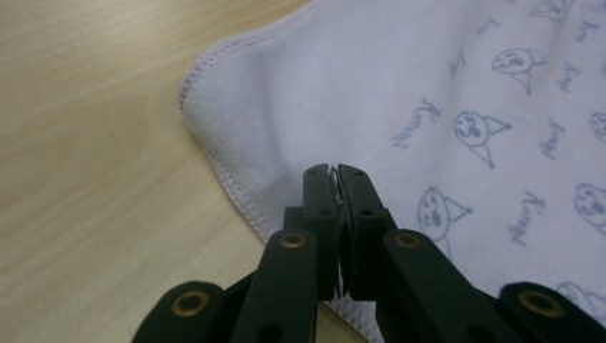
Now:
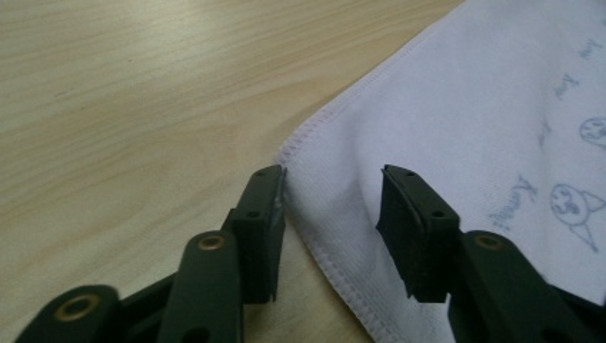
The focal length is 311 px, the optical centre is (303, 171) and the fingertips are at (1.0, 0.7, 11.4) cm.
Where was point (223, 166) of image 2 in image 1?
[133, 137]
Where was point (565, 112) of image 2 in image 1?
[482, 48]
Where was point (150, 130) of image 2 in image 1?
[52, 107]
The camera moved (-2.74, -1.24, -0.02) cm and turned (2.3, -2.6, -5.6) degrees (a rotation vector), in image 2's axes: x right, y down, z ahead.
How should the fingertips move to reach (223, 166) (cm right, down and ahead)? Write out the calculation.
Same point in image 1: (133, 137)
Lens distortion: small
Corrected for the turn = (133, 137) rotated by (-2.3, 2.6, 5.6) degrees = (155, 135)
Parallax in x = 155 - 223 = -68 px
Pixels from centre = 155 - 303 = -148 px
Depth = (focal length * move right - pixels from centre * move ahead) / parallax = (311 * (-2.74) - (-148) * (-0.02)) / (-68) = (-852.14 - 2.96) / (-68) = -855.1 / (-68) = 12.6 cm
Right of the camera = (x - centre x) * depth / focal length = (223 - 303) * 12.6 / 311 = -3.2 cm
Down from the camera = (y - centre y) * depth / focal length = (166 - 171) * 12.6 / 311 = -0.2 cm
Offset = (right, down, depth) - fingertips = (-3.2, -0.2, 12.6) - (1.0, 0.7, 11.4) = (-4.2, -0.9, 1.2) cm
Would closing now pinch that exact spot? maybe
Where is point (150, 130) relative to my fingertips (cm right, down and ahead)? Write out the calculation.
Same point in image 1: (52, 107)
Lens distortion: small
Corrected for the turn = (52, 107) rotated by (-2.3, 2.6, 5.6) degrees = (83, 99)
Parallax in x = 83 - 150 = -67 px
Pixels from centre = 83 - 303 = -220 px
Depth = (focal length * move right - pixels from centre * move ahead) / parallax = (311 * (-2.74) - (-220) * (-0.02)) / (-67) = (-852.14 - 4.4) / (-67) = -856.54 / (-67) = 12.8 cm
Right of the camera = (x - centre x) * depth / focal length = (150 - 303) * 12.8 / 311 = -6.3 cm
Down from the camera = (y - centre y) * depth / focal length = (130 - 171) * 12.8 / 311 = -1.7 cm
Offset = (right, down, depth) - fingertips = (-6.3, -1.7, 12.8) - (1.0, 0.7, 11.4) = (-7.3, -2.4, 1.4) cm
Would closing now pinch that exact spot? no
